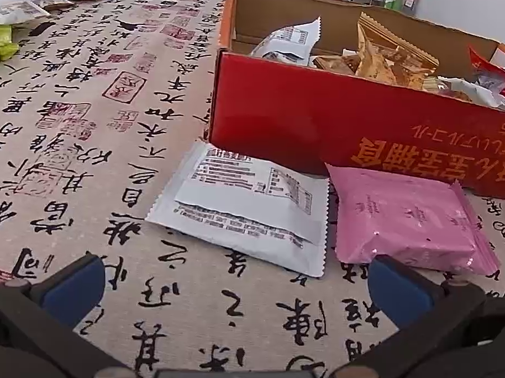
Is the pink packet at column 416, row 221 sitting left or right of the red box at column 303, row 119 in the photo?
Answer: right
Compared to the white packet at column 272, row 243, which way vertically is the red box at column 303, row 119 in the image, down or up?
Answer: up
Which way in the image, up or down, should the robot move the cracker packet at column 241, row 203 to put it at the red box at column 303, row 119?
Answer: up
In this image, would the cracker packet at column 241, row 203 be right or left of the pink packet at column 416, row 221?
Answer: left
